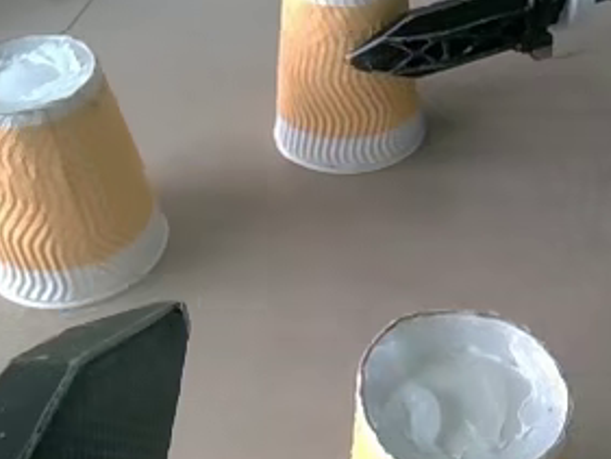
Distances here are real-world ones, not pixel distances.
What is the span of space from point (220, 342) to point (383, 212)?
0.098 meters

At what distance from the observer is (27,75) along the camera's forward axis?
0.321 metres

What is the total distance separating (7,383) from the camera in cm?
7.5

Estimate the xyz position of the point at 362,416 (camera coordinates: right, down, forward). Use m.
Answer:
(0.014, 0.045, 0.205)

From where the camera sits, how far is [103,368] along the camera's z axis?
7.9cm

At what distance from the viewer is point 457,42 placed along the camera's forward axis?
359 millimetres

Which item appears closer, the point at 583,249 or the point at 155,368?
the point at 155,368

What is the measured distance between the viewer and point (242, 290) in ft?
1.155

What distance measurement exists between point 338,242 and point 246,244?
3.9 cm

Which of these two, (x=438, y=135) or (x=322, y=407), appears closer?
(x=322, y=407)

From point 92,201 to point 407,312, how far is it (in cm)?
12.7

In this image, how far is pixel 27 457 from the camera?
0.219ft

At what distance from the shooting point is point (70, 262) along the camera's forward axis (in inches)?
13.49

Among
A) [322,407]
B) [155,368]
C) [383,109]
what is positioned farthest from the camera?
[383,109]

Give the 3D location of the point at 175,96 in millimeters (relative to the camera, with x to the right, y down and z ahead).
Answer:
(-65, -67, 453)

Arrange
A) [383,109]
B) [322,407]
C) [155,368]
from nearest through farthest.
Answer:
1. [155,368]
2. [322,407]
3. [383,109]

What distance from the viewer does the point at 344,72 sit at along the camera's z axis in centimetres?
36.8

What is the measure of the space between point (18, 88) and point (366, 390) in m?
0.179

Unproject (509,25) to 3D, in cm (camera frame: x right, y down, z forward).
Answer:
(8.6, -8.6, 35.8)

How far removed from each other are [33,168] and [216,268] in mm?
83

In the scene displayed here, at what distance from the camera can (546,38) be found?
0.366 m

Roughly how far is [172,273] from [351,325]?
7.8cm
